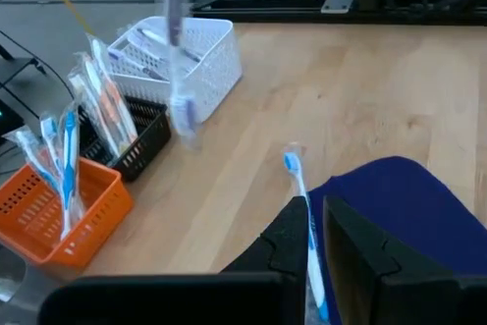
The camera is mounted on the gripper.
Relative to my fingers, the orange bin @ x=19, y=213 is on my left.
Counting only the direction the gripper points, the toothbrush @ x=292, y=158 is ahead of the jaw tips by 26.8 centimetres.
The TCP, moving up or down in the tool frame to center on the orange bin, needs to go 15.3 centimetres down.
